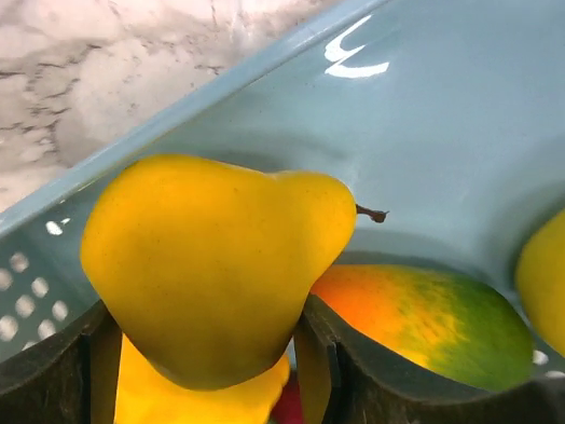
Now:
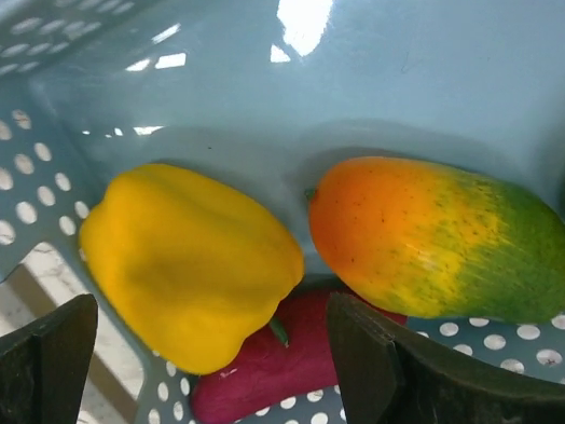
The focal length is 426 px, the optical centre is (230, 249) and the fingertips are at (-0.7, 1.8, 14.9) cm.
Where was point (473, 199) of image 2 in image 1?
[431, 302]
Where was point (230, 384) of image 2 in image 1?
out of view
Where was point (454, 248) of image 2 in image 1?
[419, 350]
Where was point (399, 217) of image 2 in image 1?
[369, 326]
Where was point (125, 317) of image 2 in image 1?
out of view
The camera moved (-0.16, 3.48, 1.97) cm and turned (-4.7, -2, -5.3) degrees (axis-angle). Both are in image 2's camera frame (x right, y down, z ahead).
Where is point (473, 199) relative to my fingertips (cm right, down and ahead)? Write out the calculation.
Same point in image 1: (431, 302)
Lens distortion: small
With the camera's turn undone = (431, 302) rotated by (4.7, 2, 5.3) degrees = (443, 287)
Shift in y = 287 − 199 = 88 px
Pixels from centre = 287 − 249 = 38 px
Depth = (focal length × move down − pixels from centre × move ahead) / shift = (426 × 3.48 − 38 × 1.97) / 88 = (1482.48 − 74.86) / 88 = 1407.62 / 88 = 16.0 cm
Right of the camera = (x − centre x) × depth / focal length = (473 − 230) × 16.0 / 426 = 9.1 cm
Down from the camera = (y − centre y) × depth / focal length = (199 − 249) × 16.0 / 426 = -1.9 cm
Offset = (right, down, depth) − fingertips = (9.1, -1.9, 16.0) − (-0.7, 1.8, 14.9) = (9.8, -3.7, 1.1) cm
Would the fingertips close on that exact spot? no
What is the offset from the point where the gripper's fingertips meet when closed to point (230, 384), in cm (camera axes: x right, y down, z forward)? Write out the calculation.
Same point in image 1: out of view, so can't triangulate
Estimated depth ≈ 20.3 cm
Right of the camera = (x − centre x) × depth / focal length = (230 − 230) × 20.3 / 426 = 0.0 cm
Down from the camera = (y − centre y) × depth / focal length = (384 − 249) × 20.3 / 426 = 6.4 cm
Offset = (right, down, depth) − fingertips = (0.0, 6.4, 20.3) − (-0.7, 1.8, 14.9) = (0.7, 4.6, 5.4) cm
Would the fingertips close on that exact spot? no
